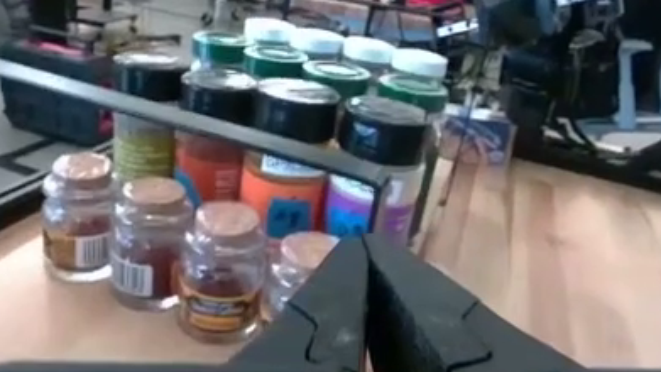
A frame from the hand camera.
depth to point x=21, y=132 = 96.3 in
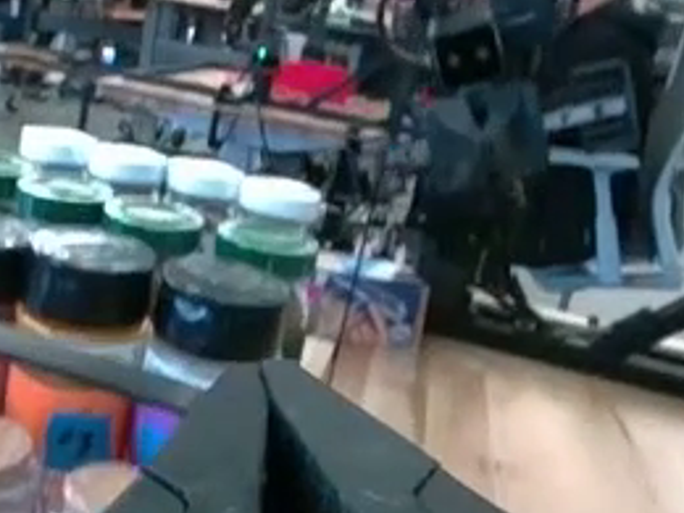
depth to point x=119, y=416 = 11.2 in
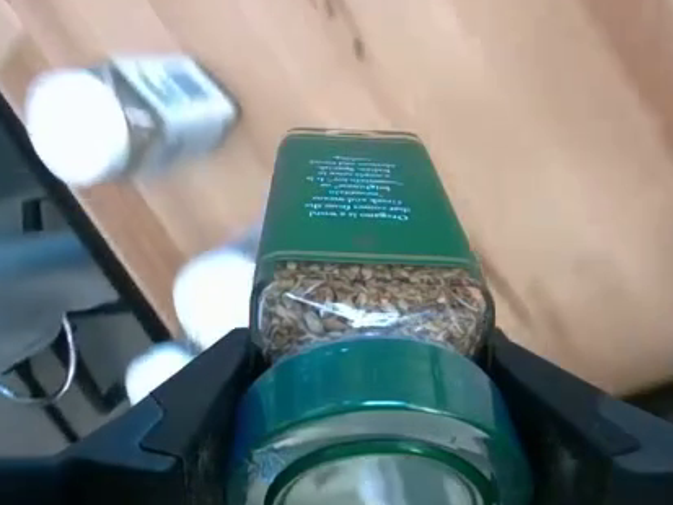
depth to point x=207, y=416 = 2.6 in
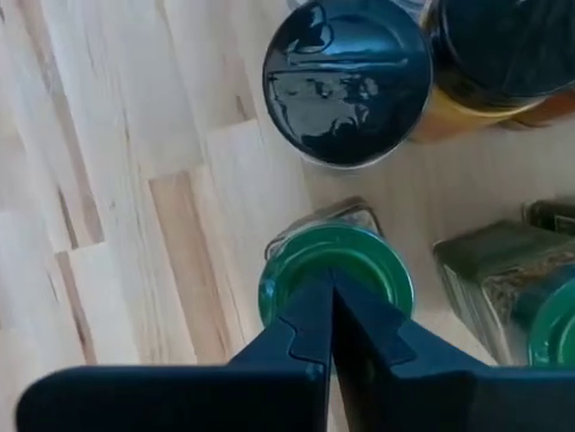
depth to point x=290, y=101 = 3.7 in
